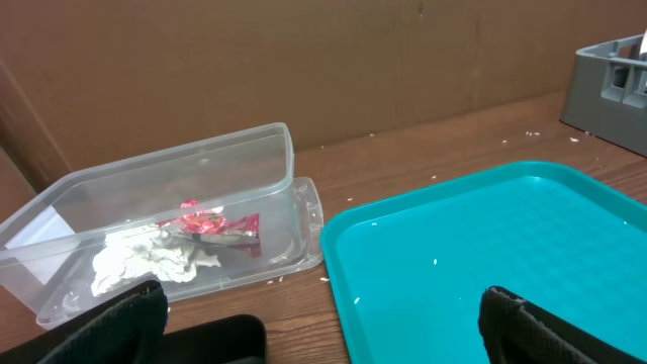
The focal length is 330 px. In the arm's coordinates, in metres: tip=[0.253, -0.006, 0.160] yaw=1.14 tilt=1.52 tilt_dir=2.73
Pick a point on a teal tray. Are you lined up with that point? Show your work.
Teal tray: at (485, 243)
Where the gripper would land if it went straight down: below the picture
Offset right in the picture ≈ 0.131 m
Offset up in the picture ≈ 0.187 m
Picture right, in the arm's axes = (cos(yaw), sin(yaw)) = (cos(1.14), sin(1.14)) = (0.418, 0.909)
Picture up, in the arm's axes = (-sin(yaw), cos(yaw)) = (-0.909, 0.418)
Move = offset right × picture right + offset up × picture up = 0.131 × (0.418, 0.909) + 0.187 × (-0.909, 0.418) = (-0.115, 0.197) m
Target = tip + move = (0.253, -0.006) + (-0.115, 0.197) = (0.138, 0.191) m
Length of the move = √((-0.115)² + 0.197²) = 0.228 m
Lined up (within 0.02 m)? 0.228 ≥ 0.02, so no
